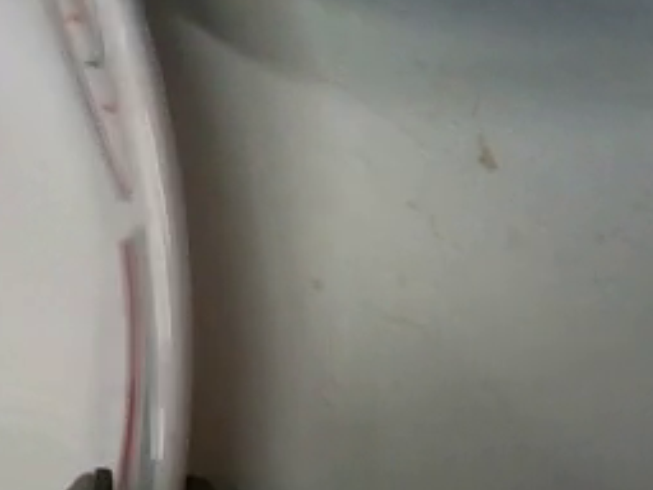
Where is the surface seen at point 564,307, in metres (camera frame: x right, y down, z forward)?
(0.025, 0.007, 0.108)

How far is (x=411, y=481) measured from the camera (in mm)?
120

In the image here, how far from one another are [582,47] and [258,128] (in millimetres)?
46

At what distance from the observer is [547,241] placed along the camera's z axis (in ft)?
0.361

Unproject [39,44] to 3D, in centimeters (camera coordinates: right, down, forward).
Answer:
(-4.7, -3.3, 16.4)

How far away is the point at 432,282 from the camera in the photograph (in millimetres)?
119

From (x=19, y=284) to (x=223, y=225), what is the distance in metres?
0.048

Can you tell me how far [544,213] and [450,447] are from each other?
2.9 centimetres

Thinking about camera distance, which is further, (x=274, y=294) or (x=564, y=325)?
(x=274, y=294)

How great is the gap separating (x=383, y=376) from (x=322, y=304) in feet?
0.043

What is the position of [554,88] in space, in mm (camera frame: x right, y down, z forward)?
(23, -16, 110)

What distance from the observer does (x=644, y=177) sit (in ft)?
0.340

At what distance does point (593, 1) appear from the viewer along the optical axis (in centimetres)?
10.8

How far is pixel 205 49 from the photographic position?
14.5 cm

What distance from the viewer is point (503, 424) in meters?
0.113

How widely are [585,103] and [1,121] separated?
10.5 centimetres

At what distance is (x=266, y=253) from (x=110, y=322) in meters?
0.031

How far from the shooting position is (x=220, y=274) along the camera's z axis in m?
0.143

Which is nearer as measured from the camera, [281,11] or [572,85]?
[572,85]

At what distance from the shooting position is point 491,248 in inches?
4.50
